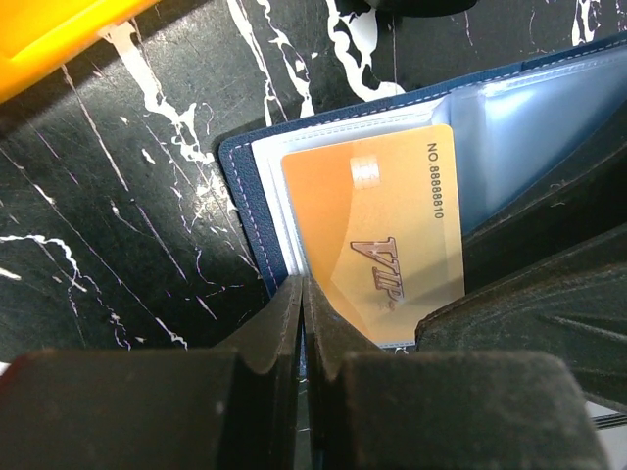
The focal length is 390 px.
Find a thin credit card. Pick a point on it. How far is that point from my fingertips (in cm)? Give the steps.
Where the fingertips would meet: pixel (301, 285), depth ≈ 14.9 cm
Thin credit card: pixel (375, 205), depth ≈ 12.6 cm
Ahead = object depth − fingertip depth = 12.6 − 14.9 = -2.3 cm
Right of the fingertips ≈ 2.5 cm
Down from the fingertips ≈ -2.9 cm
Distance = √(ahead² + right² + down²) = √((-2.3)² + 2.5² + (-2.9)²) = 4.5 cm
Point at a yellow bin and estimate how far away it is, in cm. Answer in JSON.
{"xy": [44, 33], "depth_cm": 7.0}
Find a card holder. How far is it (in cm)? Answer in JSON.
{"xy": [519, 117], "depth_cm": 12.2}
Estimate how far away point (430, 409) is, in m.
0.031
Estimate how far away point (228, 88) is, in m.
0.124
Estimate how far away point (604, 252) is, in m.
0.093
